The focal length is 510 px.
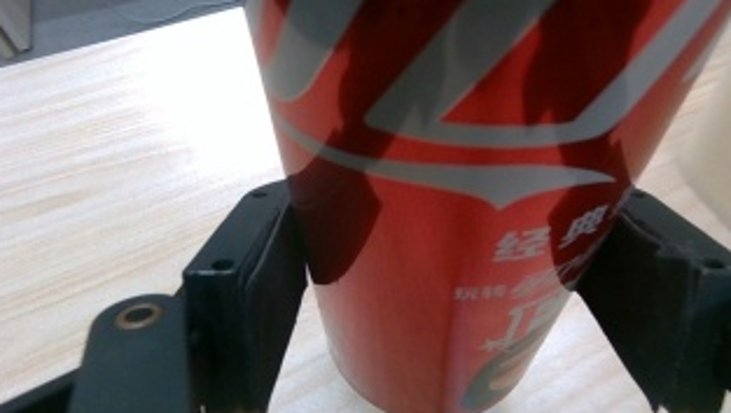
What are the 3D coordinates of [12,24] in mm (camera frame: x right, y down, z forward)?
(-902, -470, 1344)

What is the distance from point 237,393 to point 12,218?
0.192 meters

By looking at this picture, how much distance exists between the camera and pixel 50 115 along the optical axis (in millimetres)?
256

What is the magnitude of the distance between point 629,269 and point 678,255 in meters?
0.012

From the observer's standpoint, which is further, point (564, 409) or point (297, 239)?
point (564, 409)

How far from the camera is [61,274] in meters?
0.201

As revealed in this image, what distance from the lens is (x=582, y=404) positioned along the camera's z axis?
158 mm

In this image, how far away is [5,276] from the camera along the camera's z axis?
201 millimetres

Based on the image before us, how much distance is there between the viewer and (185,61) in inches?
10.84

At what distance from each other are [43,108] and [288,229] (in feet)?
0.752

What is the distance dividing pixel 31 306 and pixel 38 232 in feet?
0.112

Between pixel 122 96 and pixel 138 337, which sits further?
pixel 122 96

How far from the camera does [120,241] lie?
207mm

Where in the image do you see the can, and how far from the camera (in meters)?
[470, 162], 0.054 meters

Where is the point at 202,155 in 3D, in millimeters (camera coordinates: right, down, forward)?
(-73, -23, 233)

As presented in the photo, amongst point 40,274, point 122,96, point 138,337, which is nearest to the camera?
point 138,337

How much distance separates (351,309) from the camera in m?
0.087

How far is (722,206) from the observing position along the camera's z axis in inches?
7.44
